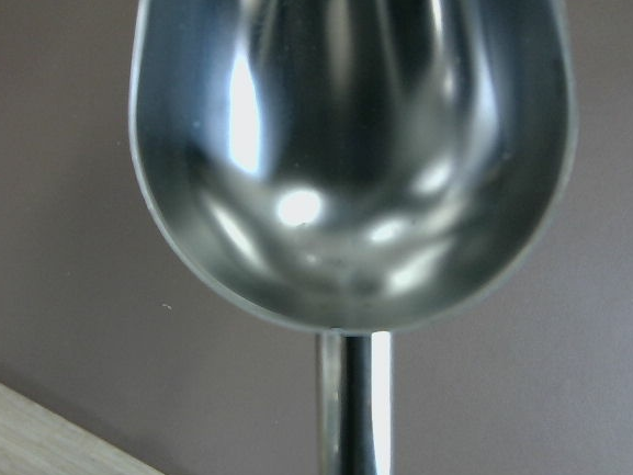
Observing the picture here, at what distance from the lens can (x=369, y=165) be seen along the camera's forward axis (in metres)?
0.121

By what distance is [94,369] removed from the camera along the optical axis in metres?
0.305

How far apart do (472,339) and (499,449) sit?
0.256 ft

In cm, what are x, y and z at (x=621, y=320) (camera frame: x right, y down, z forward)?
(19.2, 5.3, 32.2)

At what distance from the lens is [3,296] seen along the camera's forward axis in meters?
0.295

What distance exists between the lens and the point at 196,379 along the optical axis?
31.0 cm

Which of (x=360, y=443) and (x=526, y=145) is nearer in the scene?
(x=360, y=443)

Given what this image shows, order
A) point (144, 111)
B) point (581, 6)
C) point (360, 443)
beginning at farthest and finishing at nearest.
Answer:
1. point (581, 6)
2. point (144, 111)
3. point (360, 443)

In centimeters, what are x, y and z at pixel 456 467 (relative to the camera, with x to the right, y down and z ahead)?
(9.1, 15.0, 33.0)

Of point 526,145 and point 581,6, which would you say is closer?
point 526,145

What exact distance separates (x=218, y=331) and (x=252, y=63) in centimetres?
21.6

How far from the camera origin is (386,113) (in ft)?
0.396

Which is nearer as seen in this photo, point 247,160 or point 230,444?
point 247,160

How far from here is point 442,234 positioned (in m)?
0.124

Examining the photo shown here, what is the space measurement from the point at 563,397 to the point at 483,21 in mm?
280

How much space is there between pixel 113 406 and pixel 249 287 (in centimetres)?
23.6

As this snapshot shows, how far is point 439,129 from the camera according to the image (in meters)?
0.123

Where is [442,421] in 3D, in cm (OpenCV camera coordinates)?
(8.1, 11.8, 32.5)

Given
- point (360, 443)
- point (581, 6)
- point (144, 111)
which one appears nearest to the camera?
point (360, 443)

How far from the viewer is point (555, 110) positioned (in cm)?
14.9

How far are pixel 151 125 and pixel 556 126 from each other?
110 mm

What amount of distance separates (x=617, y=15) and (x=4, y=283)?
15.30 inches

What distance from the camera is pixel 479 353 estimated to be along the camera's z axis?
319 millimetres
